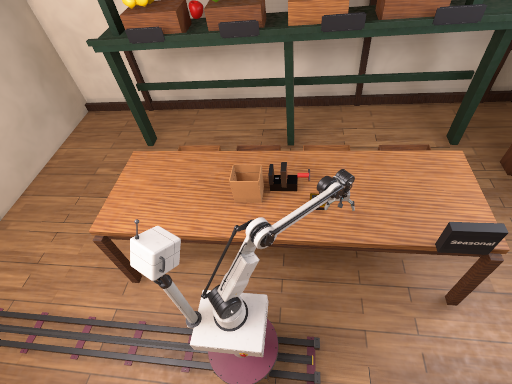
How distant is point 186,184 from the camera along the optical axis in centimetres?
237.4

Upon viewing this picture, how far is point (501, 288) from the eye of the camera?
91.94 inches

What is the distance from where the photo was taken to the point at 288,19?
252.6 cm

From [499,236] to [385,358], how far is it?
1.122 m

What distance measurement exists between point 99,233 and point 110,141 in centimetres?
234.8

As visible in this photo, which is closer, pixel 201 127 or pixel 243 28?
pixel 243 28

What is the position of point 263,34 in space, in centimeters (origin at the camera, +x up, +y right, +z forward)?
(133.6, 6.4, 257.2)

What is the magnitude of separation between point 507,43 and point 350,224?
2.184 metres

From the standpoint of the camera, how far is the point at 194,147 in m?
3.572

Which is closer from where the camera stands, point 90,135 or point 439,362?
point 439,362

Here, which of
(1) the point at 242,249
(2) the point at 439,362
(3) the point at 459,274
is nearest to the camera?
(1) the point at 242,249

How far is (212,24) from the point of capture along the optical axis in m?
2.626

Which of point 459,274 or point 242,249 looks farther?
point 459,274

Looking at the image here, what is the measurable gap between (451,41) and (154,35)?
10.520 feet

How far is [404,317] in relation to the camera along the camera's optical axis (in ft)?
7.454

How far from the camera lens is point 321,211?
2068 mm

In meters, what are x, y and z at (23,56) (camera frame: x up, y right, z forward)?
(1.608, -2.759, 3.599)

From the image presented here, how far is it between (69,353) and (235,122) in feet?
9.984

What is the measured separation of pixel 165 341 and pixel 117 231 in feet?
3.033

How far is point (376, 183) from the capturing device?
217.9 centimetres

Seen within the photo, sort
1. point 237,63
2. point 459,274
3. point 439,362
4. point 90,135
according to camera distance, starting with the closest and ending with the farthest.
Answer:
point 439,362, point 459,274, point 237,63, point 90,135

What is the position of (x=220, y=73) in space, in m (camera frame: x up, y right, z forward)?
(1.580, -0.473, 4.044)

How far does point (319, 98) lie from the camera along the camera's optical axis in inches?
160.04
